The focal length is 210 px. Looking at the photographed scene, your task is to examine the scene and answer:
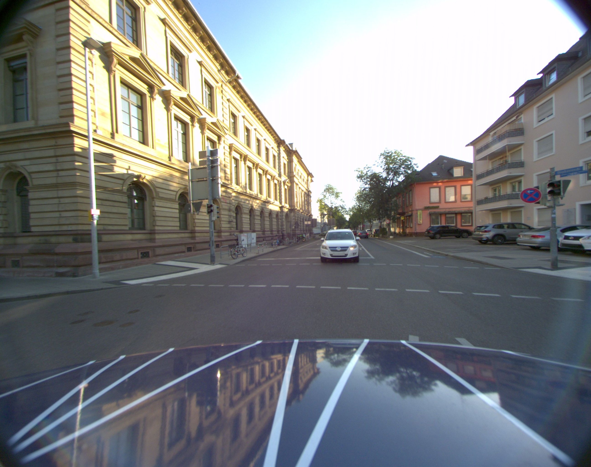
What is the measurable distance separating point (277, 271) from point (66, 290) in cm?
713

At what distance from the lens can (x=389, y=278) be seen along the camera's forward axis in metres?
6.88

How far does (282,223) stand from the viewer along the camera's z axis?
112ft

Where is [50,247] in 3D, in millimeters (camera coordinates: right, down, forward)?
(-9859, 478, 8293)

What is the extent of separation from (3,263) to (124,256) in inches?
165

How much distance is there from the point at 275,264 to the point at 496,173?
22322 millimetres

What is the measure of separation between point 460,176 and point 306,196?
1088 inches

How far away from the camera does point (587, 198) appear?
13.0m

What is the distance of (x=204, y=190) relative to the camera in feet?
37.4

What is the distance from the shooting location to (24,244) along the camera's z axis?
349 inches

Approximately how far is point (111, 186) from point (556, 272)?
707 inches

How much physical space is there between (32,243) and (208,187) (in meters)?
7.14

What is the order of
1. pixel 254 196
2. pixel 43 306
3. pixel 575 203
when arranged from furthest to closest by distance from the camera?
pixel 254 196 → pixel 575 203 → pixel 43 306

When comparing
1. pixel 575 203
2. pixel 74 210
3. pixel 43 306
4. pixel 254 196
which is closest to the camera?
pixel 43 306

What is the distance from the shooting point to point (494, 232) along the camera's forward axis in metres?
15.1

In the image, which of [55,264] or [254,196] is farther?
[254,196]

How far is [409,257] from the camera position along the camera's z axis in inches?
484

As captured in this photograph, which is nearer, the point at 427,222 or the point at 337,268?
the point at 337,268

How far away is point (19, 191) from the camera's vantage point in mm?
9023

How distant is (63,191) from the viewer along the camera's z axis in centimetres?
811

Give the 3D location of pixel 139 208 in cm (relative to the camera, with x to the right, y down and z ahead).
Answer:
(-867, -147, 1143)

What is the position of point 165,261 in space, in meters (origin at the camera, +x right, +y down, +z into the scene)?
(-7.38, 1.46, 11.68)
